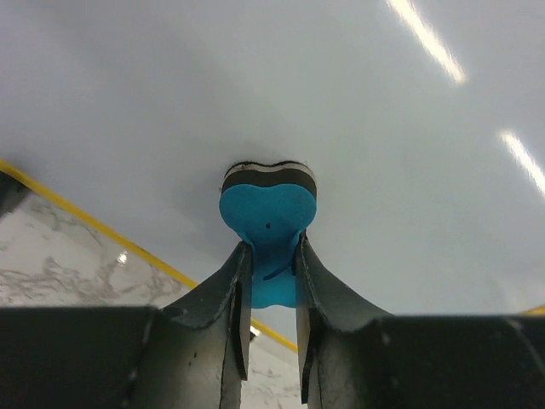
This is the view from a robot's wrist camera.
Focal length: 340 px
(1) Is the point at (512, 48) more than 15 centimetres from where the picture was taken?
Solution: no
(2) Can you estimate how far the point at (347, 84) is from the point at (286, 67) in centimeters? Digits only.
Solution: 2.2
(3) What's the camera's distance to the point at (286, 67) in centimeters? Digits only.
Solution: 11.8
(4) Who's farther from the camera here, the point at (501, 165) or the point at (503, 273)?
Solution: point at (503, 273)
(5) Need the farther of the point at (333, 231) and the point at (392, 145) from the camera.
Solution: point at (333, 231)
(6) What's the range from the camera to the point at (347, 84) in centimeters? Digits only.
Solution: 11.9
